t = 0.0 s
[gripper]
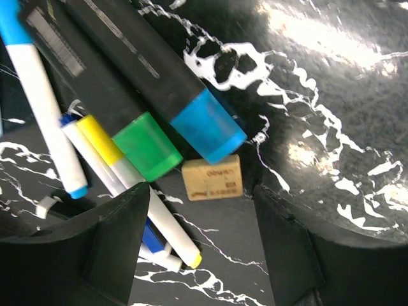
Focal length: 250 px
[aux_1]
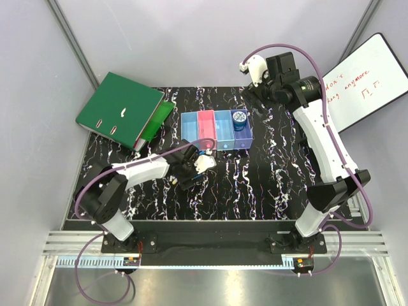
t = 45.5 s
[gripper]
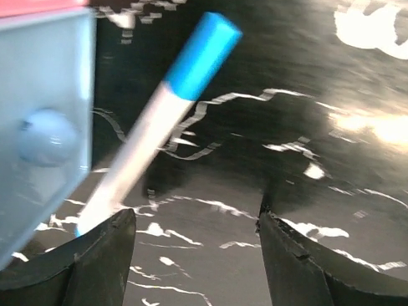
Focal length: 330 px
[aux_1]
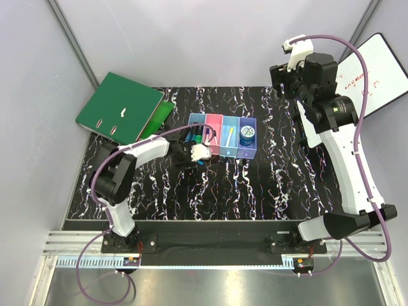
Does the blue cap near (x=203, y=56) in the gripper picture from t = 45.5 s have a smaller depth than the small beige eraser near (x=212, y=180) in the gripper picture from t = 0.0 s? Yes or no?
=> Yes.
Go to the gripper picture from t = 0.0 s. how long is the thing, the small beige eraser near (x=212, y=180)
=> About 33 millimeters.
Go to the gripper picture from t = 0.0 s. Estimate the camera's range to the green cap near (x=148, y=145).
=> About 135 millimeters.
